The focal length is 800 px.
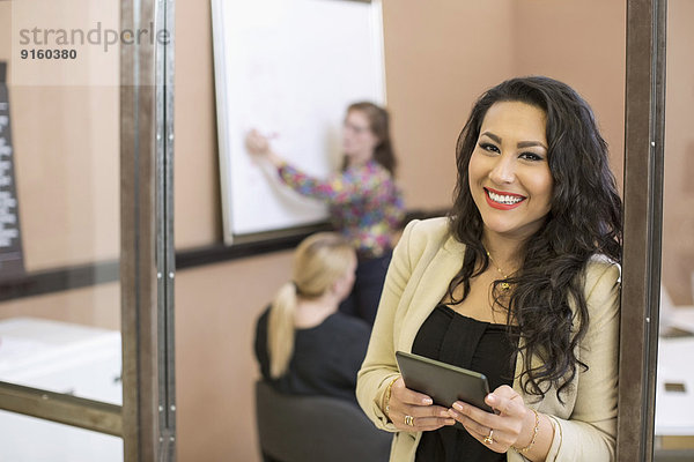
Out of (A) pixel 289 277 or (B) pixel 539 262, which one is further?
(A) pixel 289 277

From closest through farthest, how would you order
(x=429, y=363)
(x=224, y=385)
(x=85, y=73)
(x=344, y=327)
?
(x=429, y=363) < (x=85, y=73) < (x=344, y=327) < (x=224, y=385)

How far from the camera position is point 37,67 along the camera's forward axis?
158 centimetres

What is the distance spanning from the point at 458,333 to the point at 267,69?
2.27 m

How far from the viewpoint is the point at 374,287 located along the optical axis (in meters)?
2.96

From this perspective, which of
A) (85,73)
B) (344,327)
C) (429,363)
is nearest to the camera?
(429,363)

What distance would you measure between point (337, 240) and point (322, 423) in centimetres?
70

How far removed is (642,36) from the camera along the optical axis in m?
1.18

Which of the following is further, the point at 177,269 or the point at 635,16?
the point at 177,269

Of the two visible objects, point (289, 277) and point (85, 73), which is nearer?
point (85, 73)

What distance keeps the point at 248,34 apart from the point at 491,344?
2.27 m

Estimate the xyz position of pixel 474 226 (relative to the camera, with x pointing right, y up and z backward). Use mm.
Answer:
(209, 7, -1309)

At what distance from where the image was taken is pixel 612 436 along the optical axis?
1227mm

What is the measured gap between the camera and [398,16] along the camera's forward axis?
5.09ft

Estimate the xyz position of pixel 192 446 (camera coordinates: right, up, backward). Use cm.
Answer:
(-62, -87, -322)

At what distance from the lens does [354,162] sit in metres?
3.54

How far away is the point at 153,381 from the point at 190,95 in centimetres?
175

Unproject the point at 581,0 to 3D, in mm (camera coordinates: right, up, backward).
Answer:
(368, 362, -1255)

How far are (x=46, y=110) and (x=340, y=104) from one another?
2.13 m

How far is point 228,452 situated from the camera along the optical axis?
133 inches

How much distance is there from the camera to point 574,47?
1.25 m

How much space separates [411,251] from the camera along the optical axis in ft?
4.44

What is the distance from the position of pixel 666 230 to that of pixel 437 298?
0.37 metres
